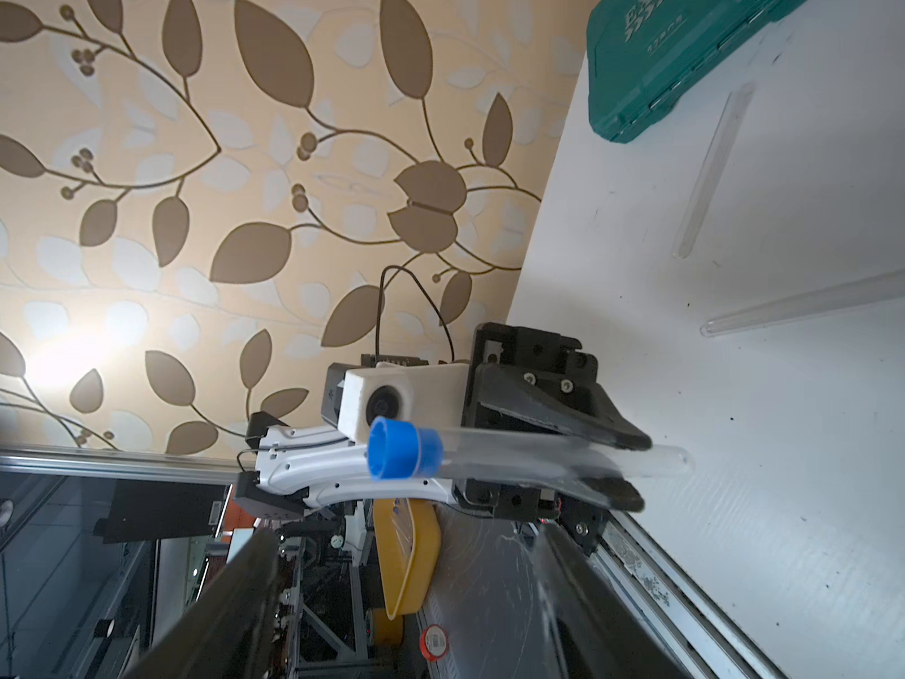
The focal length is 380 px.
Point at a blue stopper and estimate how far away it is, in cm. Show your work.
Pixel: (398, 450)
Opposite edges: (367, 448), (443, 448)
Apparent span = 443 − 367 = 76 px
Real span ≈ 2.4 cm
Depth = focal length × real span ÷ apparent span = 380 × 2.4 ÷ 76 = 12.0 cm
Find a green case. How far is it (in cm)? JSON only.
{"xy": [666, 59], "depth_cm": 38.5}
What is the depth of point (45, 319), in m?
0.653
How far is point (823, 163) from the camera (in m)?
0.292
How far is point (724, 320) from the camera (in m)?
0.343
